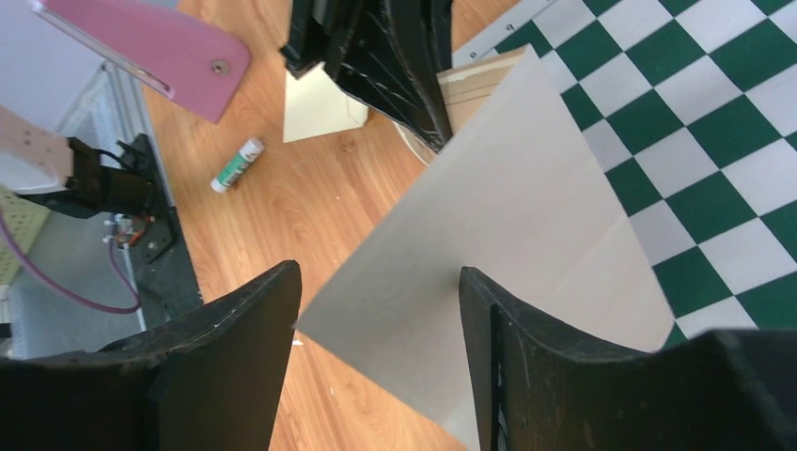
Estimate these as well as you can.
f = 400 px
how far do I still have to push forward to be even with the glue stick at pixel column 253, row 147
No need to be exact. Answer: 0.29 m
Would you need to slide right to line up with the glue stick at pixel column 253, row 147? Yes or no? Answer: No
